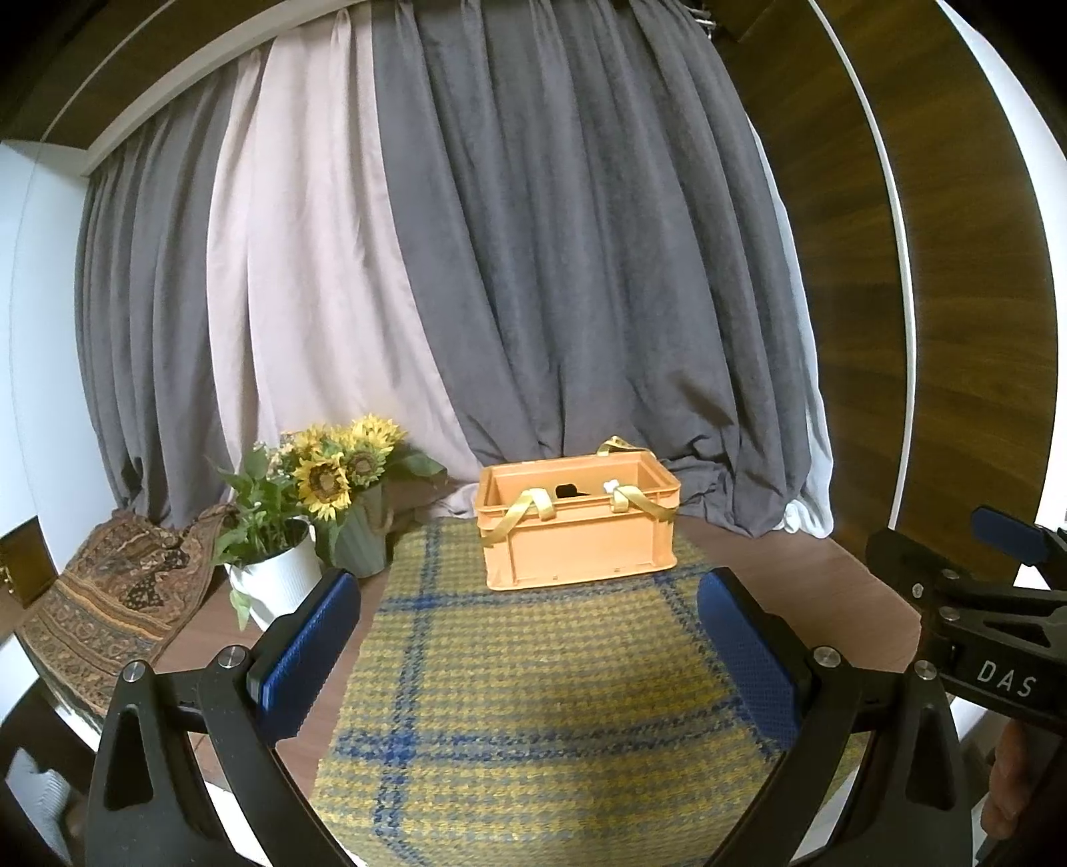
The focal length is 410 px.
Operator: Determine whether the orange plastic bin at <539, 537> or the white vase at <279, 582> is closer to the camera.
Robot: Going with the white vase.
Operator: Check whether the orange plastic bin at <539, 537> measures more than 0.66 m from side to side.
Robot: no
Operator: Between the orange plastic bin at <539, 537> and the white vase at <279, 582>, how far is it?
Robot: Around 14.0 in, point to point.
